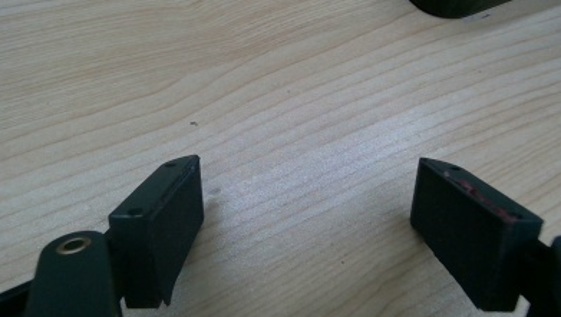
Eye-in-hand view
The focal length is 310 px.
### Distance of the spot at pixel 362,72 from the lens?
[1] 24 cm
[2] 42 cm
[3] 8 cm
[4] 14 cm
4

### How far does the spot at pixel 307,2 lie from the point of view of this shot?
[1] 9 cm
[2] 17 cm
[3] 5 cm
2

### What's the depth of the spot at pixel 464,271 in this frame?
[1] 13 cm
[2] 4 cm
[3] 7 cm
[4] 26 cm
3

